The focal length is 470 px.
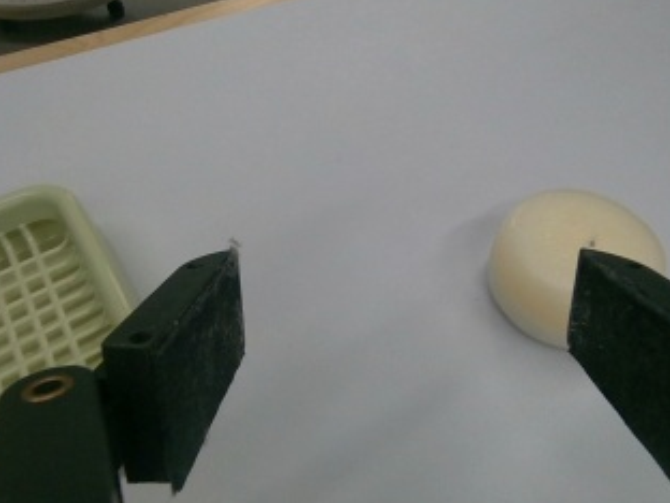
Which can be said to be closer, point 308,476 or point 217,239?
point 308,476

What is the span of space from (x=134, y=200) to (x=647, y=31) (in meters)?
0.390

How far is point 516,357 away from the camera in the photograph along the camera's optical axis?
0.613 ft

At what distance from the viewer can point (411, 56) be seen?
0.329 m

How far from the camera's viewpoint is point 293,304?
20.6cm

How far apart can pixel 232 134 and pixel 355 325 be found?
0.147m

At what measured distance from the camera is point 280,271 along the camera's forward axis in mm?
217

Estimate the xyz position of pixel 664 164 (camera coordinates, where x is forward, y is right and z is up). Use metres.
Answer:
(0.256, 0.189, 0.050)

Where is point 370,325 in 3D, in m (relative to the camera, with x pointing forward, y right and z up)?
(0.198, 0.015, -0.031)

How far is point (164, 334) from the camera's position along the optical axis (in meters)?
0.069

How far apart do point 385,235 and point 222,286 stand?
0.148 meters

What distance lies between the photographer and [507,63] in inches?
12.68

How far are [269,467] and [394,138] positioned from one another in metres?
0.189

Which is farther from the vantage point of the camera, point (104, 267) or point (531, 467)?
point (104, 267)

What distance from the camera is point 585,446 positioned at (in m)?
0.165

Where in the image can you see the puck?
(567, 261)

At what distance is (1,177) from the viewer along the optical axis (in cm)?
26.2

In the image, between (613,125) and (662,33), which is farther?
(662,33)
